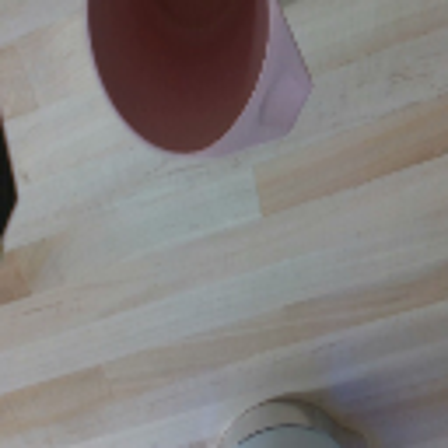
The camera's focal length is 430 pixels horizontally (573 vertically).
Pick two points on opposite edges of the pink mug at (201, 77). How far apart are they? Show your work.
Physical size ≈ 9.2 cm
Edge pixels: (103, 77), (309, 77)
Size in the image = 309 - 103 = 206 px
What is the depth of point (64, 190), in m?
0.316
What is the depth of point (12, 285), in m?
0.349
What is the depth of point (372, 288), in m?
0.350
